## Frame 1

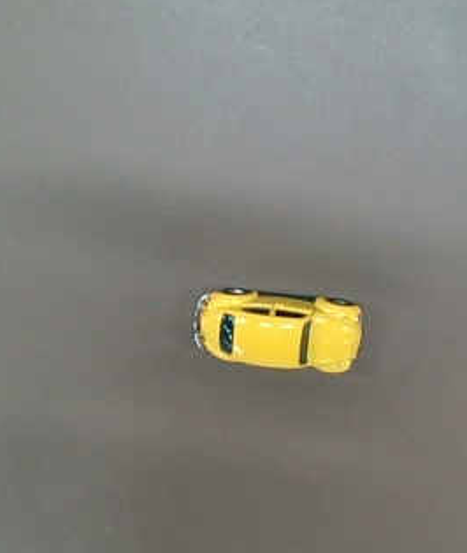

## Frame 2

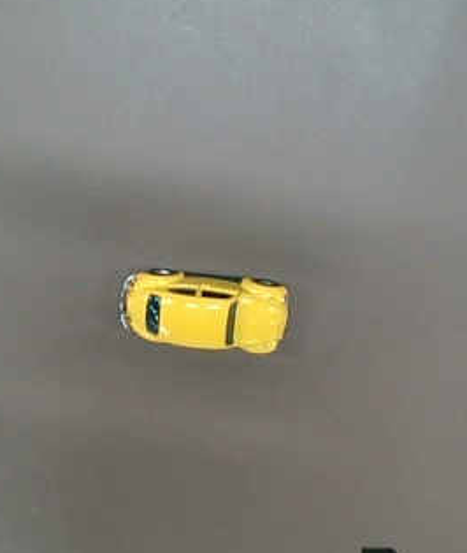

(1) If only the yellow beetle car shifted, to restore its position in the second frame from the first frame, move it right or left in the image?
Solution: left
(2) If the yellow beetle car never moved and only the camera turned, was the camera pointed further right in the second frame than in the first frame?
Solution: yes
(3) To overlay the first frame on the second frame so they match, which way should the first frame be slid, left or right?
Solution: left
